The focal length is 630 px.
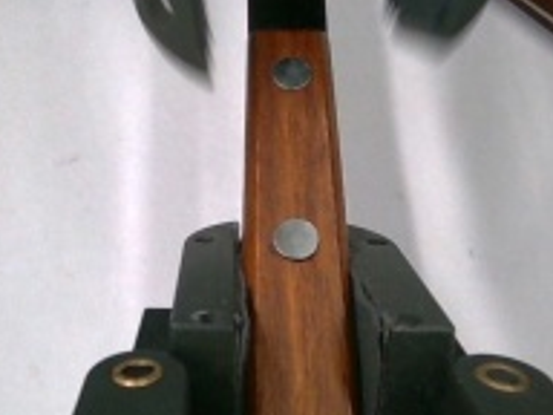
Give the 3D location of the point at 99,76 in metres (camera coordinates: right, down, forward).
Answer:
(-0.051, -0.038, 0.178)

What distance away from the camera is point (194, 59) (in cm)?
7.3

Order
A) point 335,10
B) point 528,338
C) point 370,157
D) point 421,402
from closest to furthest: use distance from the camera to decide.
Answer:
point 421,402 < point 528,338 < point 370,157 < point 335,10

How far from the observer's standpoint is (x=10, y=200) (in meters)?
0.16

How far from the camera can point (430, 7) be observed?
8.6 cm

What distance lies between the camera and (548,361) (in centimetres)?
14.5

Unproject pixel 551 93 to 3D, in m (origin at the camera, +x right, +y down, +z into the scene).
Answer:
(0.073, -0.030, 0.176)

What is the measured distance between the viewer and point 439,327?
6.9 cm

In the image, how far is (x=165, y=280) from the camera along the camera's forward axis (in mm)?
151

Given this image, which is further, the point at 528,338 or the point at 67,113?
the point at 67,113

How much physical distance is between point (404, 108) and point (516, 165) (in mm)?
32

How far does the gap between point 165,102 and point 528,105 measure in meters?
0.10

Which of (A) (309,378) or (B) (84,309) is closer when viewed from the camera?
(A) (309,378)

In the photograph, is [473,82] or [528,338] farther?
[473,82]

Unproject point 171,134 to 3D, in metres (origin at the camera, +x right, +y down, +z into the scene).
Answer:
(-0.029, -0.020, 0.169)

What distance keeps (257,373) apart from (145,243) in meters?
0.09

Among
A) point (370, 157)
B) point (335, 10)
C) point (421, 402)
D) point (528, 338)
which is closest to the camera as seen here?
point (421, 402)

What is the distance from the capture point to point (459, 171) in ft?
0.54

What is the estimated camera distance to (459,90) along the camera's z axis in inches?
6.93

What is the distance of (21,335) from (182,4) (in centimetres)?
10.5

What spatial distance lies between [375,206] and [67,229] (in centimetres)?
7.9

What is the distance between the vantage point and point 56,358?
0.469 ft

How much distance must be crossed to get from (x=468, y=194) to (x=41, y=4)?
13.7 centimetres
